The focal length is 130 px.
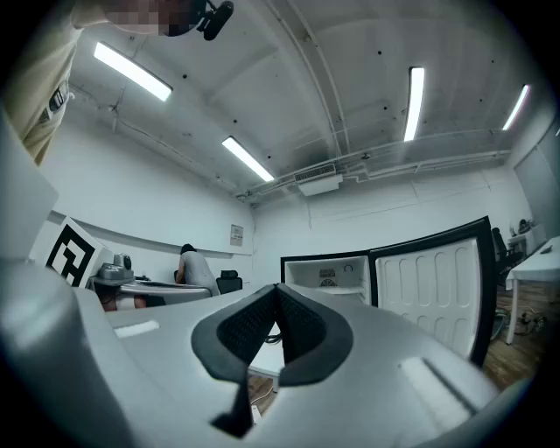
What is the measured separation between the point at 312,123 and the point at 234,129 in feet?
4.528

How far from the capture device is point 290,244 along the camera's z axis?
3296mm

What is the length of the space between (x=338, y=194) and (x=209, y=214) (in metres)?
3.030

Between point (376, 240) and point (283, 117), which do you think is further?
point (376, 240)

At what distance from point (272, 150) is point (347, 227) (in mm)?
2292

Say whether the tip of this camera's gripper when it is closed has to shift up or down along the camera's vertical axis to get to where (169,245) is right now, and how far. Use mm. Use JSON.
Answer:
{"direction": "down", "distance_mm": 381}

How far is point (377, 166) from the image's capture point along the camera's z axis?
227.6 cm

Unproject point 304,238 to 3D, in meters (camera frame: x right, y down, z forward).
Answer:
(0.596, 0.398, 3.156)

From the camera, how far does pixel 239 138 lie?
2191 mm

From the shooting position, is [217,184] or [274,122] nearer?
[274,122]

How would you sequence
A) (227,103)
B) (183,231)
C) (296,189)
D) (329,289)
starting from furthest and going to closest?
(296,189), (183,231), (227,103), (329,289)

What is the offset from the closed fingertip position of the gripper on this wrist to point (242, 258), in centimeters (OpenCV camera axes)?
(-101.2, 96.4, 343.0)

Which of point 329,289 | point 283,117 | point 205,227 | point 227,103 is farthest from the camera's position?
point 205,227

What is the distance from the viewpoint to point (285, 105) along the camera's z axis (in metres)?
1.656

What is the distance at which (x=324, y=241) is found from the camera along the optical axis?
289.9cm

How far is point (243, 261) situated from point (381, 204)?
369.5 centimetres

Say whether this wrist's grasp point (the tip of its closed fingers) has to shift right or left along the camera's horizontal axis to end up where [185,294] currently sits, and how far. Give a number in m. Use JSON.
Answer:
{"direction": "left", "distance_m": 0.096}

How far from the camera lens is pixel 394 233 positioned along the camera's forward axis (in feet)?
7.191

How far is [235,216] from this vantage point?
11.484 ft

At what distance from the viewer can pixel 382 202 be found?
240.8cm

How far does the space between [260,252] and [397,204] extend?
141.93 inches

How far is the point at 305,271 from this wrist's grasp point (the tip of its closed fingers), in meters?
0.714

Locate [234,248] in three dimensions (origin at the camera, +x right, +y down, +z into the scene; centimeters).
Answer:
(-118.1, 70.1, 330.4)

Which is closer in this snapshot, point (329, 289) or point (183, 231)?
point (329, 289)

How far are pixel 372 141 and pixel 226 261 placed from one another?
4375 millimetres

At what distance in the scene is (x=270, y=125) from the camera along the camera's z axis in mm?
1998

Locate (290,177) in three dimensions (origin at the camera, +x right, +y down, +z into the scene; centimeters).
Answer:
(25.8, -109.6, 312.6)
